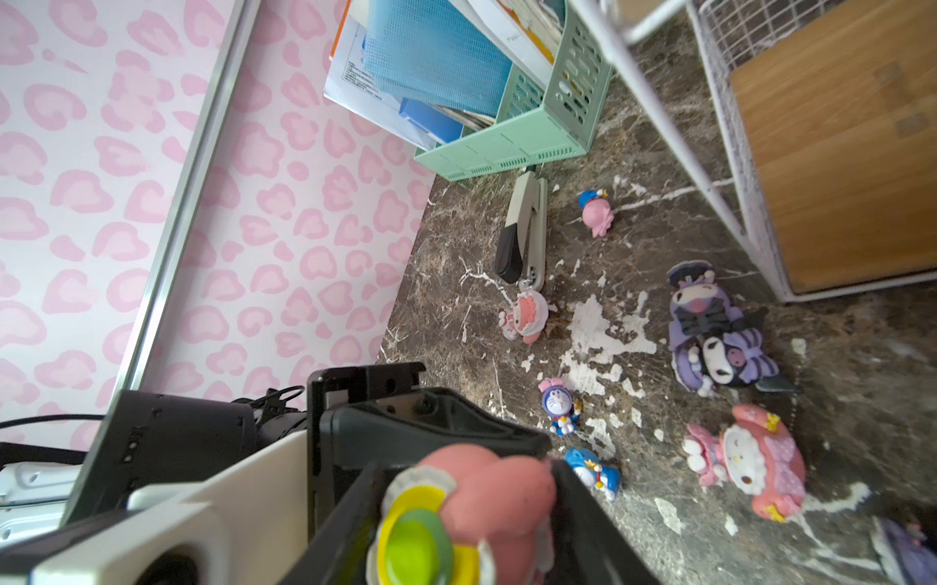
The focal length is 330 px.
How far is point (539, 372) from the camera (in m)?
0.379
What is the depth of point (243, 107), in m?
0.563
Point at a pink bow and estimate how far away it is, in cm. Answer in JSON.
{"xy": [551, 385], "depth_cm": 33.7}
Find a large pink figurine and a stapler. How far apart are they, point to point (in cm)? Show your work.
Large pink figurine: pixel (745, 461), depth: about 19.7 cm
Stapler: pixel (525, 233), depth: about 40.7 cm
Offset in the image plane: about 18.9 cm
Depth offset = 40.7 - 19.7 = 21.0 cm
Distance = sqrt(offset in the image plane^2 + depth offset^2) = sqrt(18.9^2 + 21.0^2) = 28.3 cm
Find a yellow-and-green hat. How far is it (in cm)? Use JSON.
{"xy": [418, 548], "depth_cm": 6.9}
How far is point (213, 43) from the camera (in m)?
0.526
